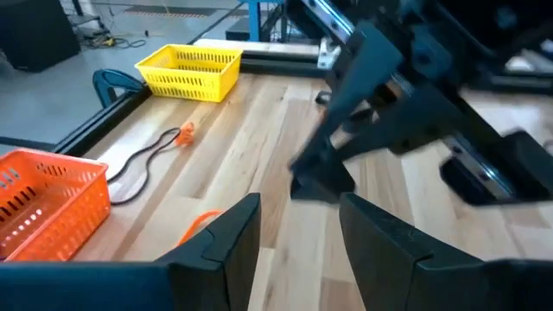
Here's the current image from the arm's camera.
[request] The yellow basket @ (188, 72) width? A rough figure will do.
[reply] The yellow basket @ (188, 72) has a width of 16 centimetres.
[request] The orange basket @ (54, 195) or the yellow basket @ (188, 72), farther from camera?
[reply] Between the orange basket @ (54, 195) and the yellow basket @ (188, 72), the one lying at greater depth is the yellow basket.
